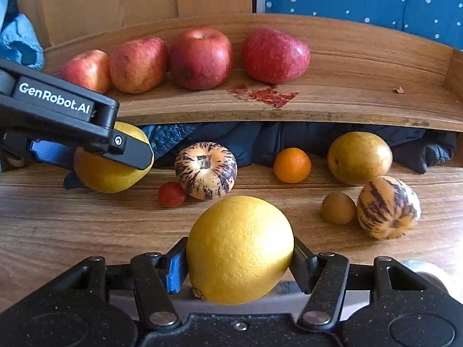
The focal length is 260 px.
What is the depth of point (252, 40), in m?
0.232
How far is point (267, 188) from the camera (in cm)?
24.7
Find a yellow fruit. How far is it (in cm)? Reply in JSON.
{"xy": [240, 245], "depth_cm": 10.8}
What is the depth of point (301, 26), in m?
0.260
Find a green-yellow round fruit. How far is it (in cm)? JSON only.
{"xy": [358, 157], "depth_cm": 21.4}
